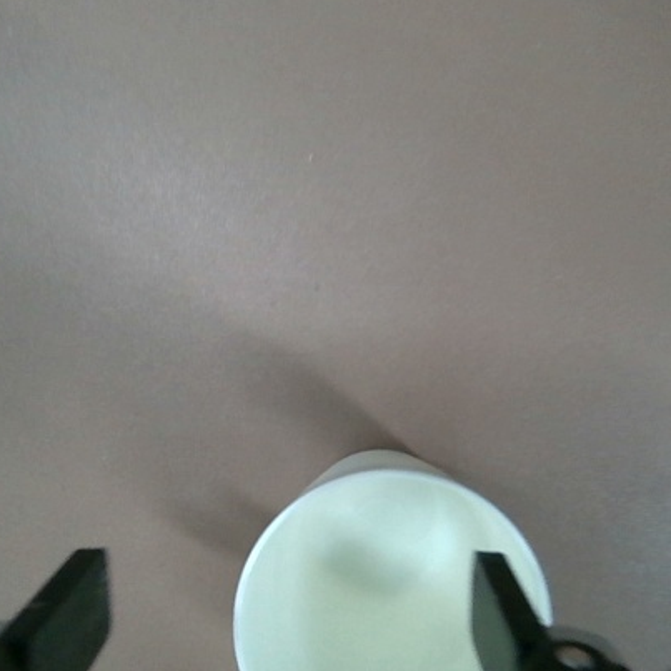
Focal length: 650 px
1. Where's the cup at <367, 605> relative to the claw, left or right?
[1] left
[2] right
2
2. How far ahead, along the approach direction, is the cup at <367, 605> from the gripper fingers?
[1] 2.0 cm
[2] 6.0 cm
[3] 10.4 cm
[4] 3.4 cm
2
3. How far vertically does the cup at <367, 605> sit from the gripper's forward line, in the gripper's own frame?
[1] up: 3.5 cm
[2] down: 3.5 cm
2
